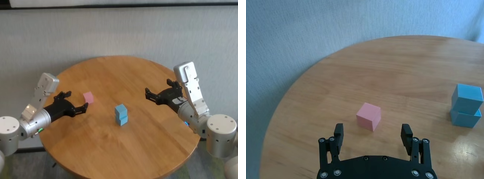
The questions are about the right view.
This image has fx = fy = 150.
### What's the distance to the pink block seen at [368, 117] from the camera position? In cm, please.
22.9 cm

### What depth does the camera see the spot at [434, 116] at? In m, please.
0.253 m

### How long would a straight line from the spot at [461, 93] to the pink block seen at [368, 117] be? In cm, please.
13.7 cm

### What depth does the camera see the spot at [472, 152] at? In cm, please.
20.2 cm

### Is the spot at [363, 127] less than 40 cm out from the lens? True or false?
true

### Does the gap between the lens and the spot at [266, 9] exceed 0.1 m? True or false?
true

